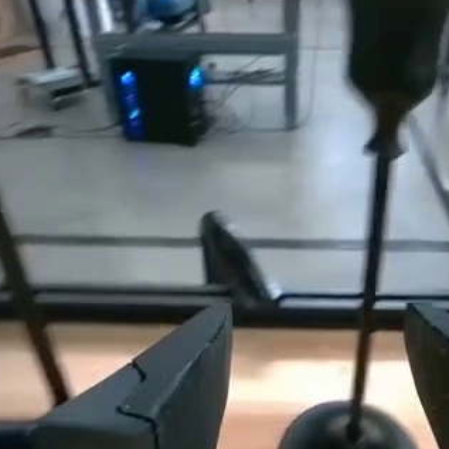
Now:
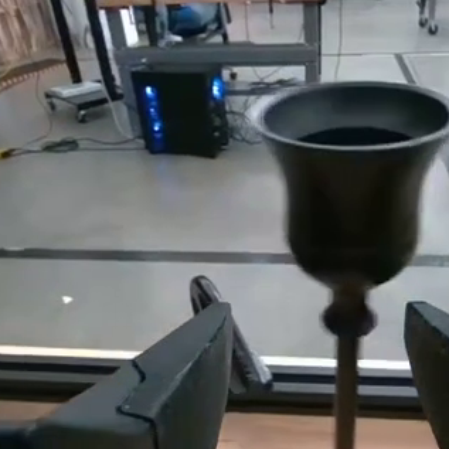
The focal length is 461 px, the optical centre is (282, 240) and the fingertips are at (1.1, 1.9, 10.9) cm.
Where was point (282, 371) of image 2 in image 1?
[290, 292]
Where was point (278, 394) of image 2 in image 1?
[287, 310]
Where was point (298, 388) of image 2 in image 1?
[305, 304]
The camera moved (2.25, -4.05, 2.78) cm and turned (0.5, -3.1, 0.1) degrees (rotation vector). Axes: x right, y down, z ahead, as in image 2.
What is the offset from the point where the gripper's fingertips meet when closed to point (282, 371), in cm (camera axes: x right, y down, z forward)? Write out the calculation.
Same point in image 1: (290, 292)
Lens distortion: small
With the camera's turn undone = (290, 292) rotated by (-0.5, 3.1, -0.1) degrees = (315, 296)
Parallax in y = 296 - 371 = -75 px
Pixels from centre = 296 - 240 = 56 px
Depth = (focal length * move down - pixels from centre * move ahead) / parallax = (461 * (-4.05) - 56 * 2.78) / (-75) = (-1867.05 - 155.68) / (-75) = -2022.73 / (-75) = 27.0 cm
Right of the camera = (x - centre x) * depth / focal length = (282 - 282) * 27.0 / 461 = 0.0 cm
Down from the camera = (y - centre y) * depth / focal length = (371 - 240) * 27.0 / 461 = 7.7 cm
From the fingertips = (right, down, depth) - fingertips = (0.0, 7.7, 27.0) - (1.1, 1.9, 10.9) = (-1.1, 5.8, 16.1) cm
Between the fingers? no
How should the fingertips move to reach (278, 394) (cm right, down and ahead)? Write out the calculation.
Same point in image 1: (287, 310)
Lens distortion: small
With the camera's turn undone = (287, 310) rotated by (-0.5, 3.1, -0.1) degrees = (312, 314)
Parallax in y = 314 - 394 = -80 px
Pixels from centre = 314 - 240 = 74 px
Depth = (focal length * move down - pixels from centre * move ahead) / parallax = (461 * (-4.05) - 74 * 2.78) / (-80) = (-1867.05 - 205.72) / (-80) = -2072.77 / (-80) = 25.9 cm
Right of the camera = (x - centre x) * depth / focal length = (278 - 282) * 25.9 / 461 = -0.2 cm
Down from the camera = (y - centre y) * depth / focal length = (394 - 240) * 25.9 / 461 = 8.7 cm
From the fingertips = (right, down, depth) - fingertips = (-0.2, 8.7, 25.9) - (1.1, 1.9, 10.9) = (-1.3, 6.8, 15.0) cm
Between the fingers? no
